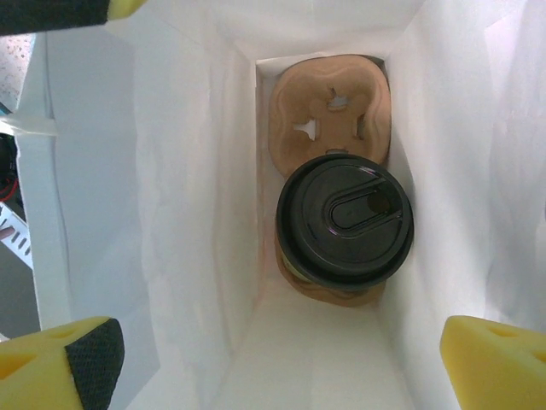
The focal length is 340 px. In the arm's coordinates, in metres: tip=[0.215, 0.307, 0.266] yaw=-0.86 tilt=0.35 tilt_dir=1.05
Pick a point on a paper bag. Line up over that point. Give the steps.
Paper bag: pixel (188, 213)
Going straight down, the gripper lands at: (299, 243)
Offset right in the image ≈ -0.058 m
Offset up in the image ≈ 0.021 m
Image right, in the arm's axes = (cos(yaw), sin(yaw)) = (cos(-0.86), sin(-0.86)) = (0.652, -0.758)
Image up, in the arm's axes = (-sin(yaw), cos(yaw)) = (0.758, 0.652)
Move = offset right × image right + offset up × image up = -0.058 × (0.652, -0.758) + 0.021 × (0.758, 0.652) = (-0.022, 0.058) m
New position = tip + move = (0.215, 0.307) + (-0.022, 0.058) = (0.193, 0.365) m
Distance to move = √((-0.022)² + 0.058²) = 0.062 m
Lined up to begin with (within 0.02 m)? 0.062 ≥ 0.02, so no
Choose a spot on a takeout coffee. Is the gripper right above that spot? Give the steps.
Takeout coffee: pixel (345, 220)
Going straight down, the gripper lands at: (299, 243)
Offset right in the image ≈ 0.027 m
Offset up in the image ≈ 0.013 m
Image right, in the arm's axes = (cos(yaw), sin(yaw)) = (cos(-0.86), sin(-0.86)) = (0.652, -0.758)
Image up, in the arm's axes = (-sin(yaw), cos(yaw)) = (0.758, 0.652)
Move = offset right × image right + offset up × image up = 0.027 × (0.652, -0.758) + 0.013 × (0.758, 0.652) = (0.027, -0.012) m
New position = tip + move = (0.215, 0.307) + (0.027, -0.012) = (0.242, 0.295) m
Distance to move = √(0.027² + (-0.012)²) = 0.030 m
Lined up (within 0.02 m)? 0.030 ≥ 0.02, so no
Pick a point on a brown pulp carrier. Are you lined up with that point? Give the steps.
Brown pulp carrier: pixel (328, 111)
Going straight down, the gripper lands at: (299, 243)
Offset right in the image ≈ 0.020 m
Offset up in the image ≈ 0.095 m
Image right, in the arm's axes = (cos(yaw), sin(yaw)) = (cos(-0.86), sin(-0.86)) = (0.652, -0.758)
Image up, in the arm's axes = (-sin(yaw), cos(yaw)) = (0.758, 0.652)
Move = offset right × image right + offset up × image up = 0.020 × (0.652, -0.758) + 0.095 × (0.758, 0.652) = (0.085, 0.047) m
New position = tip + move = (0.215, 0.307) + (0.085, 0.047) = (0.300, 0.354) m
Distance to move = √(0.085² + 0.047²) = 0.097 m
Lined up (within 0.02 m)? 0.097 ≥ 0.02, so no
